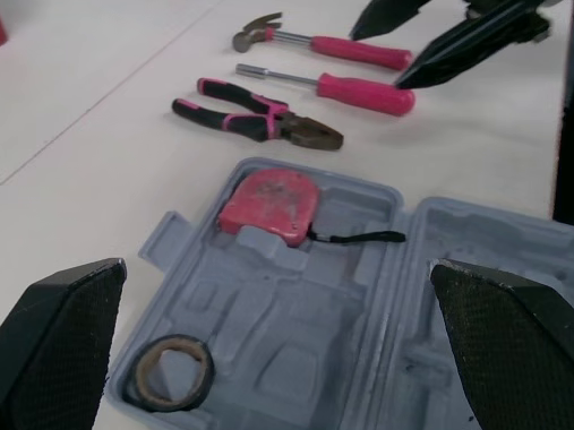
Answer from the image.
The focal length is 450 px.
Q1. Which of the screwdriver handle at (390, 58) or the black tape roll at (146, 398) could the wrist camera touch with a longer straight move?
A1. The screwdriver handle.

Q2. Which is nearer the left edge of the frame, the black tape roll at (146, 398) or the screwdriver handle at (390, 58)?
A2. The black tape roll.

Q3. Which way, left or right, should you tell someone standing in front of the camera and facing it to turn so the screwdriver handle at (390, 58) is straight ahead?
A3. Left.

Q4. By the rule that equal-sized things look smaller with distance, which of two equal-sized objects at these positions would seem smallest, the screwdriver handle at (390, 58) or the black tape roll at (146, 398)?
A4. The screwdriver handle.

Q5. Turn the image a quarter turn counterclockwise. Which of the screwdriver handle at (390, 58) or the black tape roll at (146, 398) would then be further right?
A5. The black tape roll.

